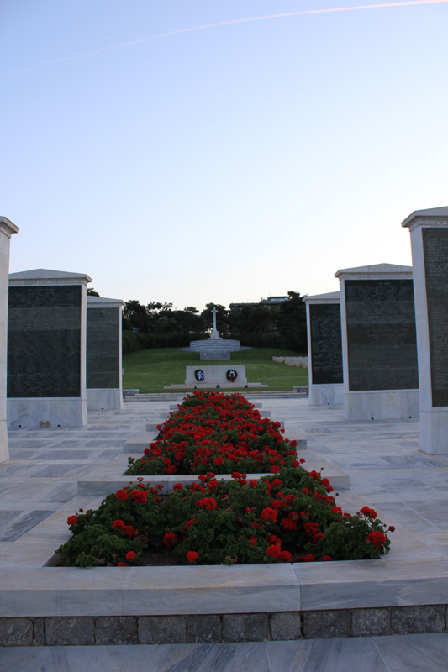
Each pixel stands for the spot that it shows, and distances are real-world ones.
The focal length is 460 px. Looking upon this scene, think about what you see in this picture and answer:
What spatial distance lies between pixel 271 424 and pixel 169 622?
4683 millimetres

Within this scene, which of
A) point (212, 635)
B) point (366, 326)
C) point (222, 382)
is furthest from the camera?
point (222, 382)

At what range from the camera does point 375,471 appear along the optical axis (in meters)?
6.74

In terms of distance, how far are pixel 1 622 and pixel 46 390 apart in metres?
10.7

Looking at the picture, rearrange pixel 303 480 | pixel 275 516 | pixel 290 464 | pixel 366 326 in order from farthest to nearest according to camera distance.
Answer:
pixel 366 326
pixel 290 464
pixel 303 480
pixel 275 516

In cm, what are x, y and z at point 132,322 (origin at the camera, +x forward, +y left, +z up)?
(7606, 1507, 214)

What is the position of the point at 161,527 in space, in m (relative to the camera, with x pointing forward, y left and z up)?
(3.66, 0.49, -1.52)

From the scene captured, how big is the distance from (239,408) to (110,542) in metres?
6.34

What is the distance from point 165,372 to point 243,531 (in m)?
34.6

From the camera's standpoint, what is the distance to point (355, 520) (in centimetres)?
325

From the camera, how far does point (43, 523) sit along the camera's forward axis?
4215 mm

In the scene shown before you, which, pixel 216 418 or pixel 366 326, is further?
pixel 366 326

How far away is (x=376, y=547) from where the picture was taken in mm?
3127

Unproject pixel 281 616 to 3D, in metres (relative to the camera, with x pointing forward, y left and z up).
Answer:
(2.75, -0.34, -1.67)

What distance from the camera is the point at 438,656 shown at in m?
2.54

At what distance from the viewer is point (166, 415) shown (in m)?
12.8

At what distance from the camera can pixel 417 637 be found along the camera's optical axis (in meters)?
2.74

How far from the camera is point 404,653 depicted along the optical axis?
2.57 m

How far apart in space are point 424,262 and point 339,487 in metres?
4.62

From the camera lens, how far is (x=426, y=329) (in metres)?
7.95

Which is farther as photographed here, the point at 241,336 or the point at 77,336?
the point at 241,336

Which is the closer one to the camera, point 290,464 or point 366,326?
point 290,464

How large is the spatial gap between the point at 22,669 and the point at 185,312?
253ft
